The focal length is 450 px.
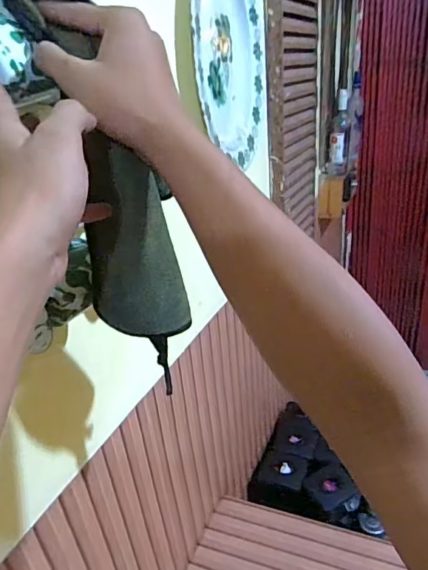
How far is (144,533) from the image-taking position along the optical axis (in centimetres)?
76.6

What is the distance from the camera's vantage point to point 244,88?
3.016 feet

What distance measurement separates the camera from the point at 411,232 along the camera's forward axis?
7.222ft

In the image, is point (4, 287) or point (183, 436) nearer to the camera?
point (4, 287)

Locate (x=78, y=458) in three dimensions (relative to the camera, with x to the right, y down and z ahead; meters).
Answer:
(-0.174, 0.225, 0.591)

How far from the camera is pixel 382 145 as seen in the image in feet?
6.821

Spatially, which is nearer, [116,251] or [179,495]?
[116,251]

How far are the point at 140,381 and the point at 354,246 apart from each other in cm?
184.8

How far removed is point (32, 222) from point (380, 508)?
25.7 cm

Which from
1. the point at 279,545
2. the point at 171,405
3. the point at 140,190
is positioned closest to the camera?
the point at 140,190

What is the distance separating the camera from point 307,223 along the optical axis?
1.402 meters

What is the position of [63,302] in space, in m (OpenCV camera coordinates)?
(-0.142, 0.018, 0.446)

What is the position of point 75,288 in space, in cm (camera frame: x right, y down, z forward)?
(-13.4, 0.4, 45.8)

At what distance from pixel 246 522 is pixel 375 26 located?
1975mm

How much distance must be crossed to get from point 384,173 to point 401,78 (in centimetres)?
40.3

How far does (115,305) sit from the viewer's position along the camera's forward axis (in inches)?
16.91

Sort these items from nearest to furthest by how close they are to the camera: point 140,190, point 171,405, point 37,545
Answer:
1. point 140,190
2. point 37,545
3. point 171,405

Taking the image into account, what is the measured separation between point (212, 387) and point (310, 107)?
0.871m

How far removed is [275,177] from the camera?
3.747 ft

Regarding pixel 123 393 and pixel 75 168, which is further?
pixel 123 393

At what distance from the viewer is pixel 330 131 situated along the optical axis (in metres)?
1.597

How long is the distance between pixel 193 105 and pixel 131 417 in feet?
1.624

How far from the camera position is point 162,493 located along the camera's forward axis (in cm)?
81.4
